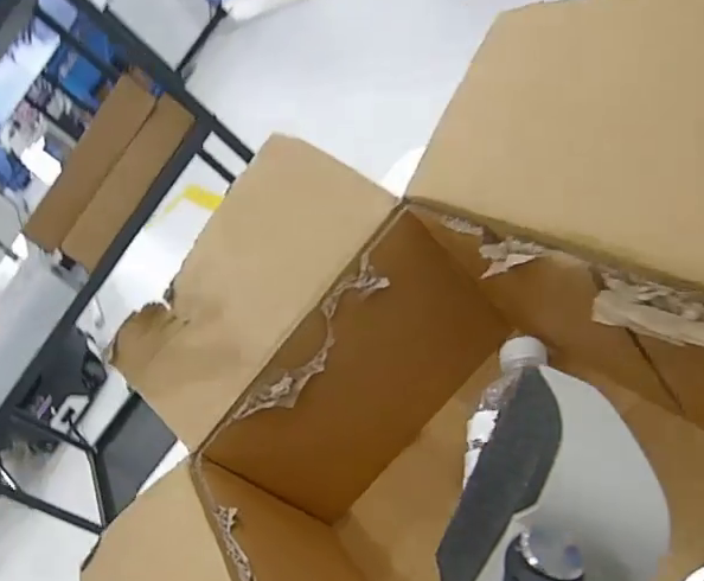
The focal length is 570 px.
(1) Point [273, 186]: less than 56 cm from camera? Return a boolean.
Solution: true
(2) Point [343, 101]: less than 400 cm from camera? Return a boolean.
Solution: true
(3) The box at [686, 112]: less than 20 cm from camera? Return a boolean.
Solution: false
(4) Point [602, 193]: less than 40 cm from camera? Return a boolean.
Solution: true
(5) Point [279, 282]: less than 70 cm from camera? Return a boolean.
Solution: true
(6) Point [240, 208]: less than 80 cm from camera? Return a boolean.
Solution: true
